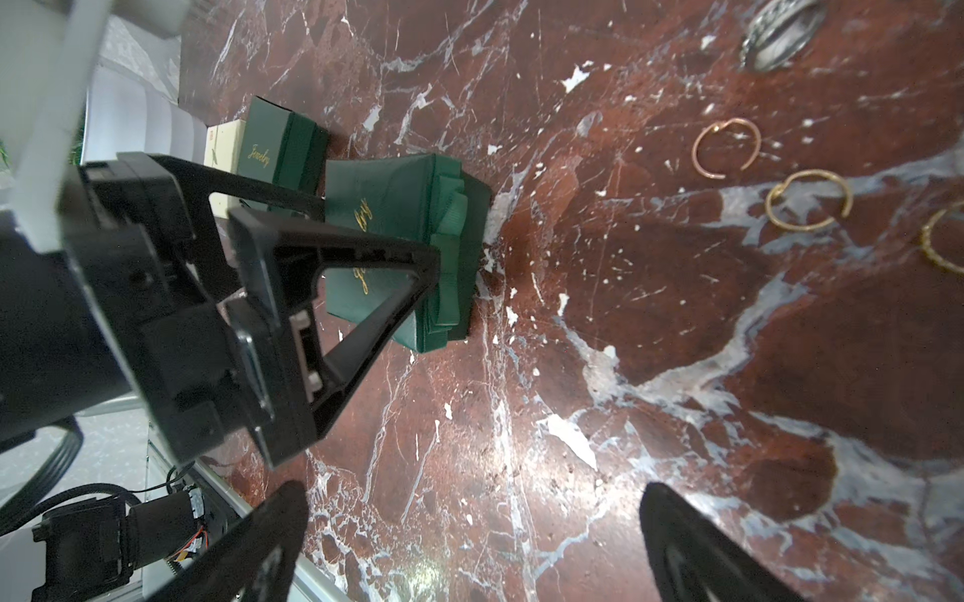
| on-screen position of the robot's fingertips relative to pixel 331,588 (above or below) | above |
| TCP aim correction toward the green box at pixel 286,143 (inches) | left by 5.7 / up by 2.9 |
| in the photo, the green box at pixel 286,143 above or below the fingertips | above |
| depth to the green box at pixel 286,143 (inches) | 10.5 |
